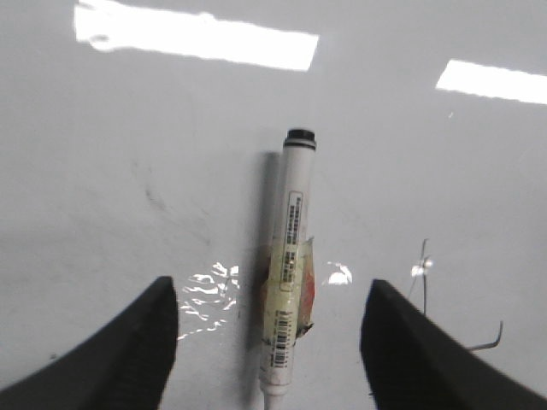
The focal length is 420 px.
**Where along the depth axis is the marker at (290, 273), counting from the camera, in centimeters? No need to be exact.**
19 centimeters

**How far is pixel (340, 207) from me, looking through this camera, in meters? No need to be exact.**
0.22 meters

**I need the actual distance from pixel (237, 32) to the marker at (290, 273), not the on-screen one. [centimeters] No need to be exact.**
11 centimeters

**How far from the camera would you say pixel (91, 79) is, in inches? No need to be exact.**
7 inches

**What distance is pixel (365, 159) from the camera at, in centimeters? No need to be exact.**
23 centimeters

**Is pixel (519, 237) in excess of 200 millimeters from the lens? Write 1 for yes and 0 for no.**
1

